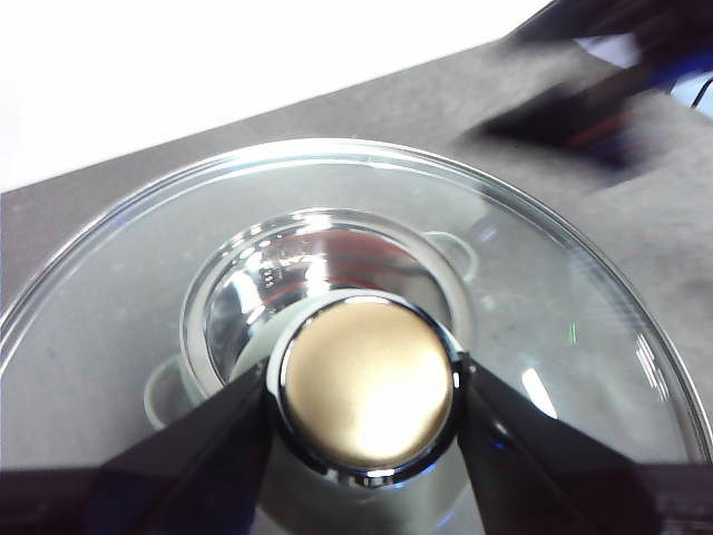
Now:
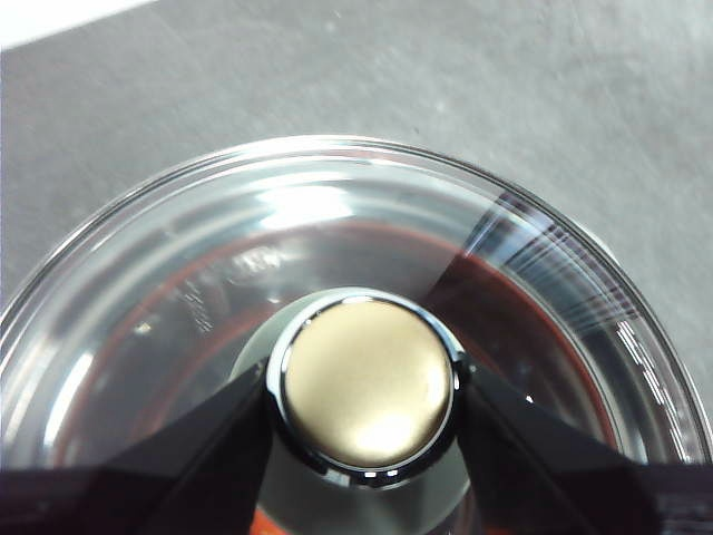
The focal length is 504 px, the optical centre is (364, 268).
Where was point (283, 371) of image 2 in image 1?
moved
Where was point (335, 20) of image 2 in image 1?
[361, 138]
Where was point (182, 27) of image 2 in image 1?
[265, 141]
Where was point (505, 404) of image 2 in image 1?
on the gripper
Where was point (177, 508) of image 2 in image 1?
on the gripper
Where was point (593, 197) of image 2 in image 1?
[515, 248]
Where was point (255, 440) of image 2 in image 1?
on the gripper
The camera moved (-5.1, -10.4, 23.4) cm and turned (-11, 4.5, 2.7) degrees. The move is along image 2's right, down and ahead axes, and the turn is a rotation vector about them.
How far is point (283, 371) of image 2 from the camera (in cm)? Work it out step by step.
Same point in image 1: it moved, so can't triangulate
Depth ≈ 11.2 cm
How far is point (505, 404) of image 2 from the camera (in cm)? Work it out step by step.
Same point in image 1: it moves with the camera, so can't triangulate
Depth ≈ 10.1 cm
